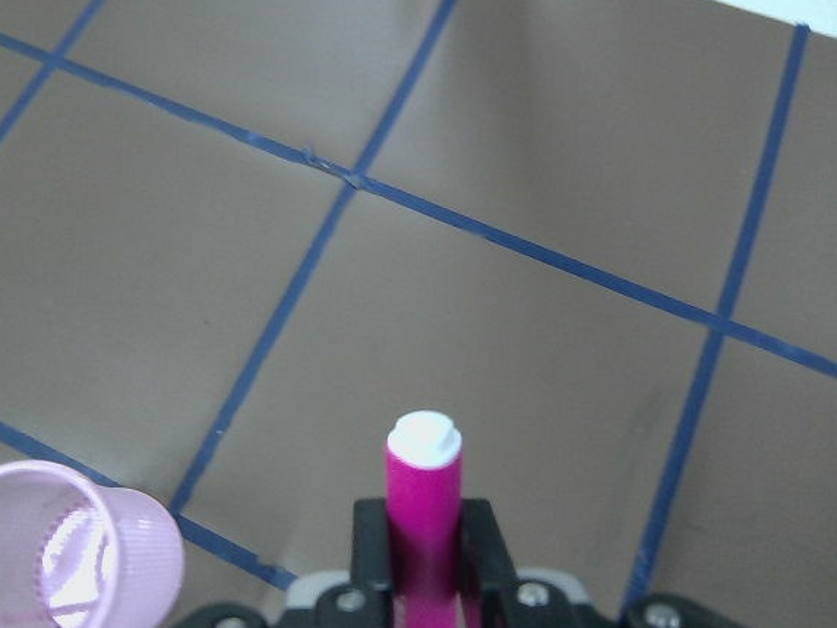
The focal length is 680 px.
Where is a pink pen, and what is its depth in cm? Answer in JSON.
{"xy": [425, 442], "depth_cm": 13.6}
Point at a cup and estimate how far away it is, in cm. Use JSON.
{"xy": [38, 557], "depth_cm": 35.8}
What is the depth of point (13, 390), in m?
0.41
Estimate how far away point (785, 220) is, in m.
0.43
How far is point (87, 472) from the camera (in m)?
0.39
